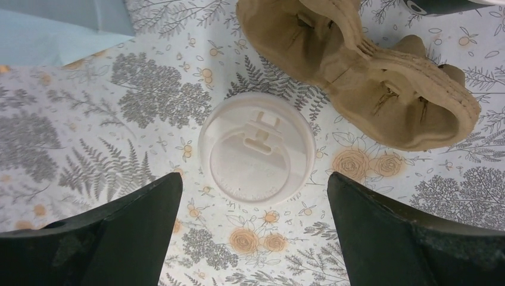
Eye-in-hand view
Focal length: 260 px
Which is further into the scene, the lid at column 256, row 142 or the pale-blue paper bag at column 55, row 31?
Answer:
the pale-blue paper bag
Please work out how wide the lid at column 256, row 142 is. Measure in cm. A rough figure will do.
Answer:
9 centimetres
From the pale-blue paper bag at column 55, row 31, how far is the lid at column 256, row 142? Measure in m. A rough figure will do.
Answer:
0.20 metres
